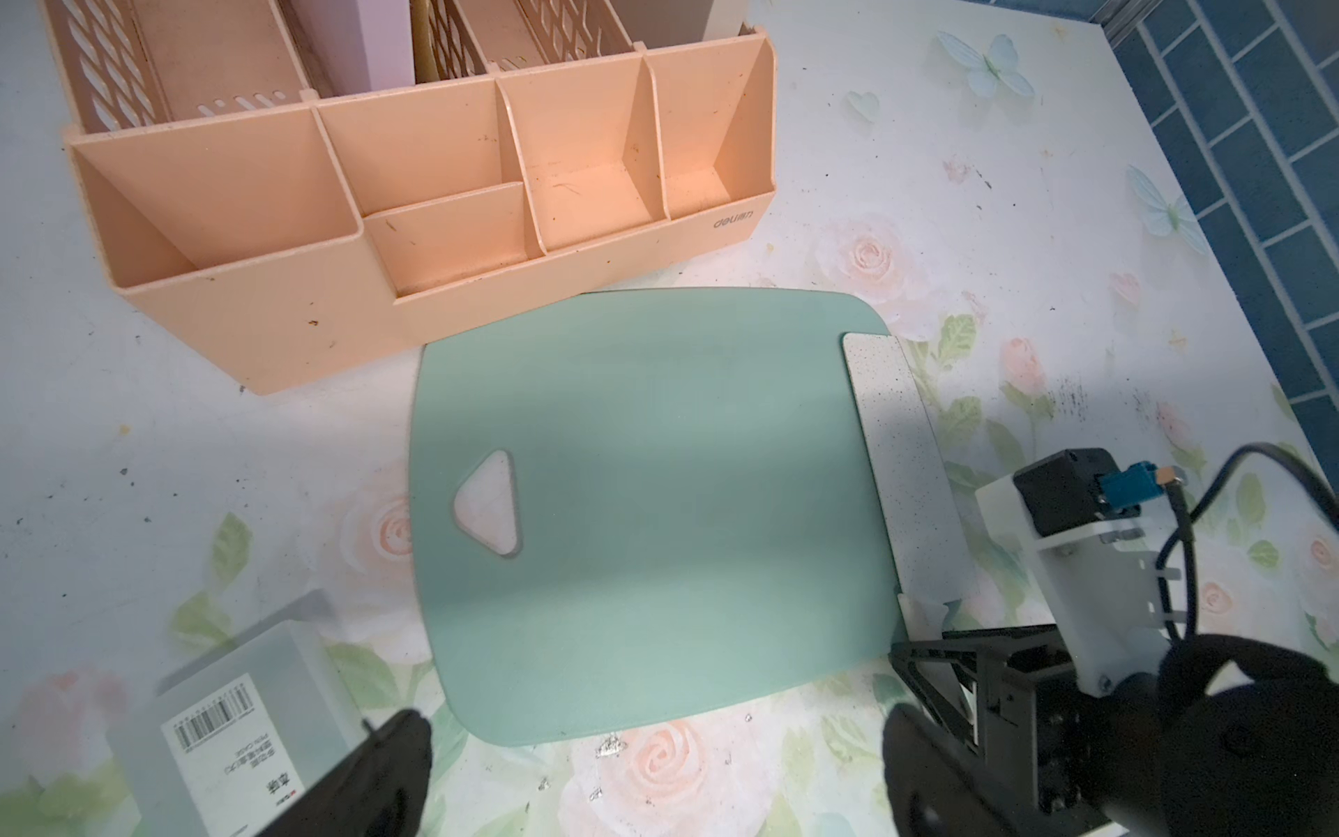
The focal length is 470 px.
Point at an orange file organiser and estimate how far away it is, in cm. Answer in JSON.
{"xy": [436, 217], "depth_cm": 23.4}
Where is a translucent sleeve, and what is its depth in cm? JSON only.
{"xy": [232, 718], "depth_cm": 19.6}
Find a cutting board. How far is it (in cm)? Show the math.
Position in the image: (652, 508)
Edges: (413, 528), (879, 497)
Span in the image = sqrt((879 - 413)^2 + (528 - 497)^2) = 467 px
Physical span: about 29.0 cm
Distance from the camera = focal length * physical span / span in the image = 470 * 29.0 / 467 = 29.2 cm
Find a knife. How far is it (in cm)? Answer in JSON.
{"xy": [895, 450], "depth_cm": 33.3}
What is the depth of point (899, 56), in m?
0.454
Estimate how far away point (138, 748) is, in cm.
18.7
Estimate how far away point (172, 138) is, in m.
0.182
